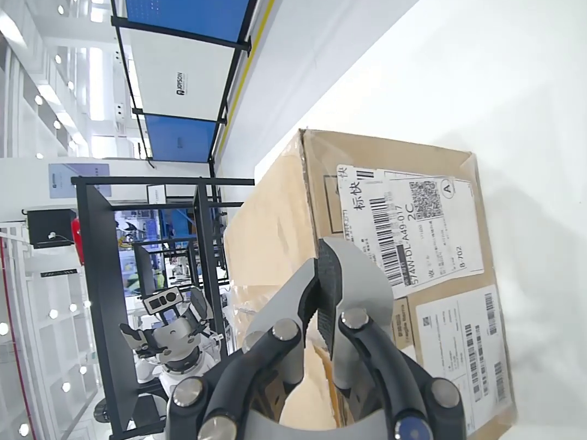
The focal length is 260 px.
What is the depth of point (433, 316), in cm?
18.1
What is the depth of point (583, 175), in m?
0.159
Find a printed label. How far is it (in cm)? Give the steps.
Position in the image: (460, 335)
Edges: (455, 296), (474, 430)
Span in the image = √((474 − 455)² + (430 − 296)²) = 135 px
Real span ≈ 10.4 cm
Depth = focal length × real span / span in the image = 260 × 10.4 / 135 = 20.0 cm
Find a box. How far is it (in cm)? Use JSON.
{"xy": [409, 203], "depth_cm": 18.0}
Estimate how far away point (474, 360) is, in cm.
19.6
